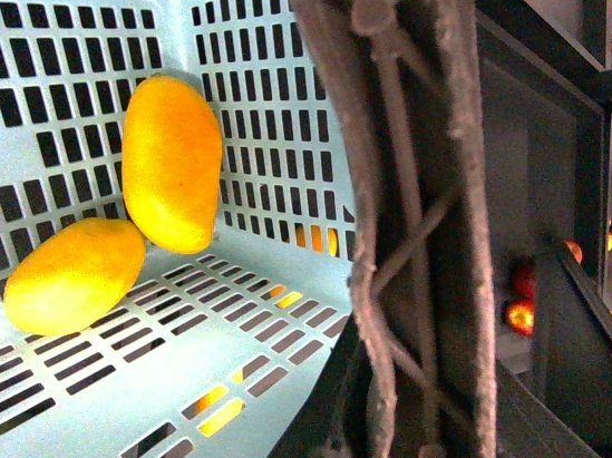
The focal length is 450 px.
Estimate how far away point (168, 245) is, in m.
0.280
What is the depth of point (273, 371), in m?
0.251
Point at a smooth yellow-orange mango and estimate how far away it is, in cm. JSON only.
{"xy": [172, 132], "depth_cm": 26.8}
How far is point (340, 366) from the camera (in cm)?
7.9
